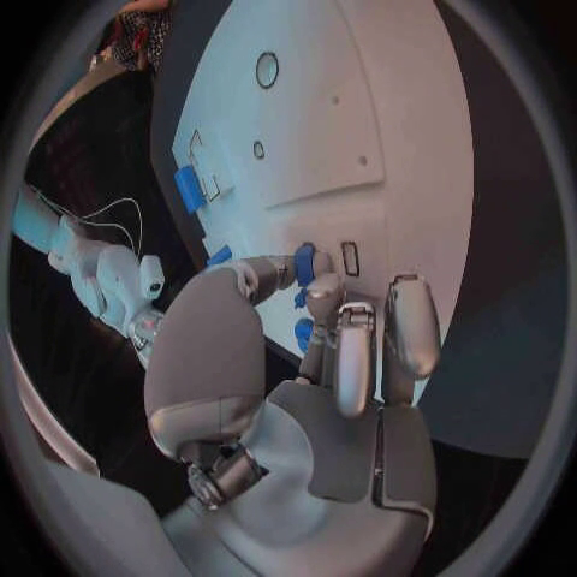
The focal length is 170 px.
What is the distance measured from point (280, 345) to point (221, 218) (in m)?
0.240

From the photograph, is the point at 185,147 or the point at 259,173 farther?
the point at 185,147

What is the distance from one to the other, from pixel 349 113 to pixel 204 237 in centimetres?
33.3

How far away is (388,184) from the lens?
0.254 ft

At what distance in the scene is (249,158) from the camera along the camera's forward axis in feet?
0.412

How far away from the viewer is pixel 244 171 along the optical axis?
141 mm

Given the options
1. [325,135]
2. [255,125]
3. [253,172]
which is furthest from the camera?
[253,172]

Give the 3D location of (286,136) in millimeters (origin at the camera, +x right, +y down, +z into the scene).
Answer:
(-3, -84, 94)

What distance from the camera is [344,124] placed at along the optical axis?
7.0 centimetres

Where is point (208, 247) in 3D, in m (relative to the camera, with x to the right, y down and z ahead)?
(-0.177, -0.068, 0.314)

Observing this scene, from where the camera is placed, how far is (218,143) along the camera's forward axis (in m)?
0.140

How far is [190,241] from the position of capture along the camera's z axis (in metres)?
0.441

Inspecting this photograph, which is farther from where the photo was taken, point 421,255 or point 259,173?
point 259,173

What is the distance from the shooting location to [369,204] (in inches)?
3.56

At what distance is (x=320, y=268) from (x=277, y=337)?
9.27 inches

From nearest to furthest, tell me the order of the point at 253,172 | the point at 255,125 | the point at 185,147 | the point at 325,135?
the point at 325,135 < the point at 255,125 < the point at 253,172 < the point at 185,147

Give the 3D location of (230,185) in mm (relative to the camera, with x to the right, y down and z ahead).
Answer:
(-70, -93, 163)

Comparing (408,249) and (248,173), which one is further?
(248,173)

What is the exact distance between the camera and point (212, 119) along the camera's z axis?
0.128 metres

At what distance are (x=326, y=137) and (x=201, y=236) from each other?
0.352 metres

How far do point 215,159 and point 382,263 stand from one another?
0.183 metres

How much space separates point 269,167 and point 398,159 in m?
0.095

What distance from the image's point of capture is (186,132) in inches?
6.79
